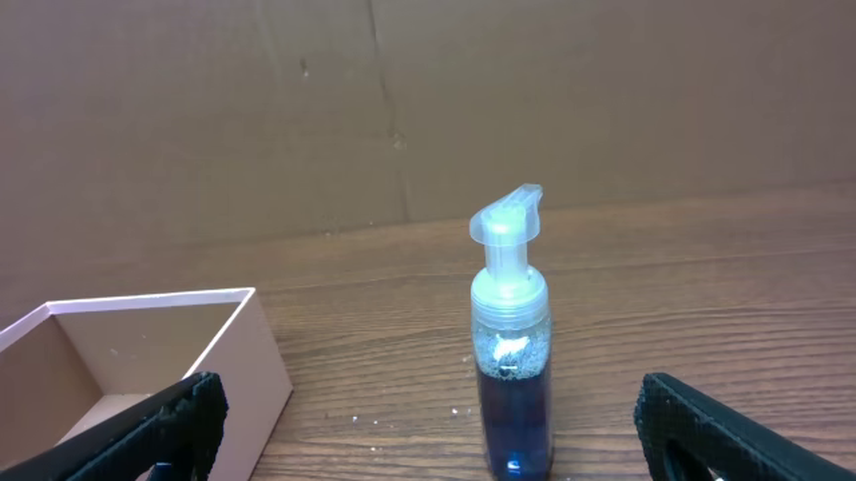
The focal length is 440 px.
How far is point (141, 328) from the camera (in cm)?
34.8
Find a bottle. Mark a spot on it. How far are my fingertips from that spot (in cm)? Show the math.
Where the fingertips would meet: pixel (423, 397), depth ≈ 9.5 cm
Bottle: pixel (512, 322), depth ≈ 22.1 cm
Forward = object depth - fingertip depth = 22.1 - 9.5 = 12.6 cm
Right of the fingertips ≈ 4.5 cm
Down from the fingertips ≈ 0.8 cm
Straight-line distance = √(forward² + right² + down²) = √(12.6² + 4.5² + 0.8²) = 13.4 cm
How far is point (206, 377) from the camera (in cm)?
9.0
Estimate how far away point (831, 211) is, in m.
0.493
